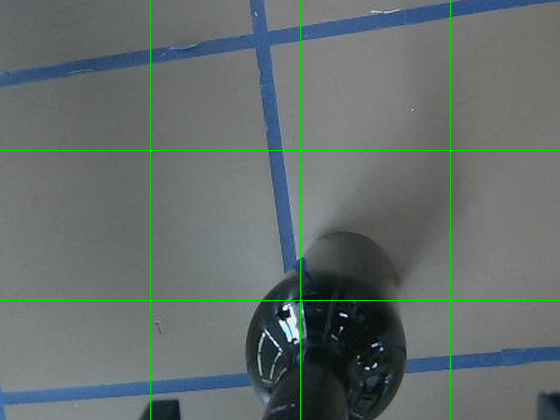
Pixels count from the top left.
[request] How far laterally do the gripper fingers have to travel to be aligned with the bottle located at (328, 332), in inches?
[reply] 0.2 left
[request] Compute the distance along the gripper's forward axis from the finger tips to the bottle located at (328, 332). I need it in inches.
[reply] 2.9
